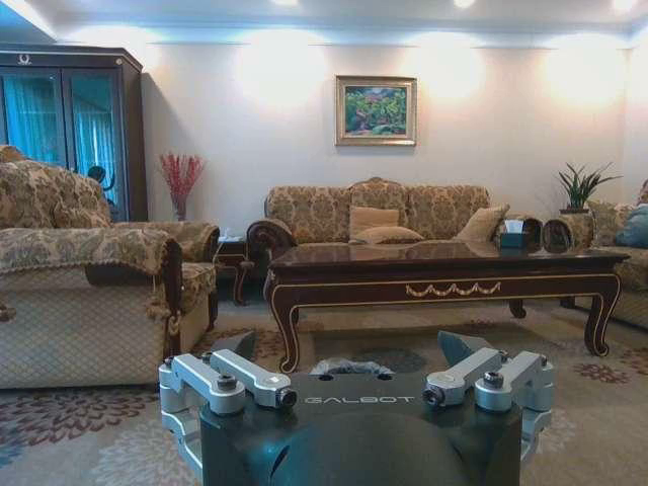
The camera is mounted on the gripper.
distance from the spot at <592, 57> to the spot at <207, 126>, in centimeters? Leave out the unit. 389.0
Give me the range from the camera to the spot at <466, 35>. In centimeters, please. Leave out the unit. 384.9
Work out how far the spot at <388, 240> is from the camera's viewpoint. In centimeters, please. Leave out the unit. 299.2
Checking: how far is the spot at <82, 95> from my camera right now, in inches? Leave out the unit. 129.0
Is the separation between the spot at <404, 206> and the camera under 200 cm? no
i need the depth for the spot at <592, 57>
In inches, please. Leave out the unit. 156.4
